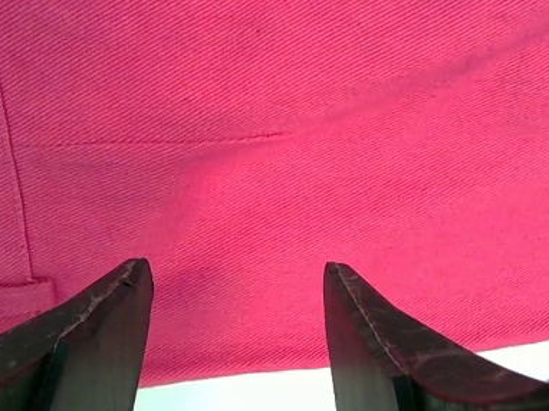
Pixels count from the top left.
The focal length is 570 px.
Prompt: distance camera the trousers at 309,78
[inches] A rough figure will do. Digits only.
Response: 8

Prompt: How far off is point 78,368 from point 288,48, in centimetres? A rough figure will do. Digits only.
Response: 14

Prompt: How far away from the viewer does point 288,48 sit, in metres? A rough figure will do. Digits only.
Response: 0.20

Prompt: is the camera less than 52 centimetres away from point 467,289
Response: yes

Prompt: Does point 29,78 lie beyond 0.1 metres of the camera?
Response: yes

